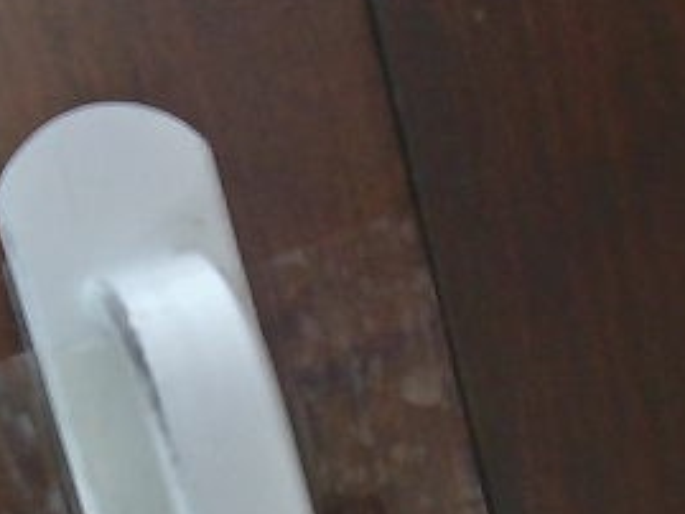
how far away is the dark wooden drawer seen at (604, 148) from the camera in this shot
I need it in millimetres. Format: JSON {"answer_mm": 183}
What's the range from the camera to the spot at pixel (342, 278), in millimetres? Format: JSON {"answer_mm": 169}
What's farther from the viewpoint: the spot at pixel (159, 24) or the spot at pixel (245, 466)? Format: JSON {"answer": "spot at pixel (159, 24)"}
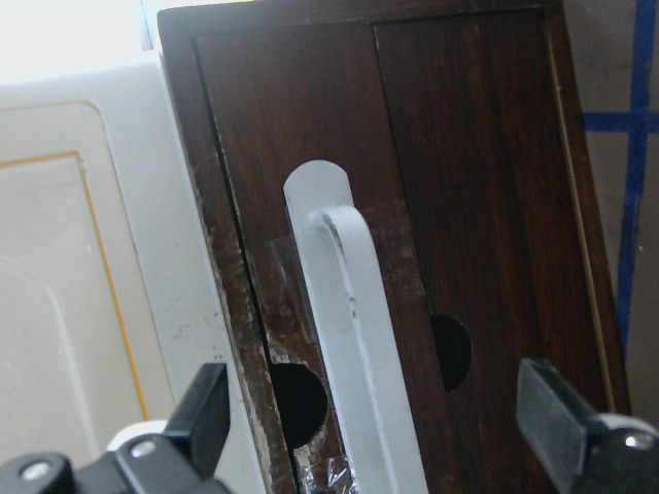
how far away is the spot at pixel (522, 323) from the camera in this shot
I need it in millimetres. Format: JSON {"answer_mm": 247}
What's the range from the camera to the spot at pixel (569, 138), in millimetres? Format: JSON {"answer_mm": 251}
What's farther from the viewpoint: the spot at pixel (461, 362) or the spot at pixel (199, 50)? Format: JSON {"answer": "spot at pixel (461, 362)"}
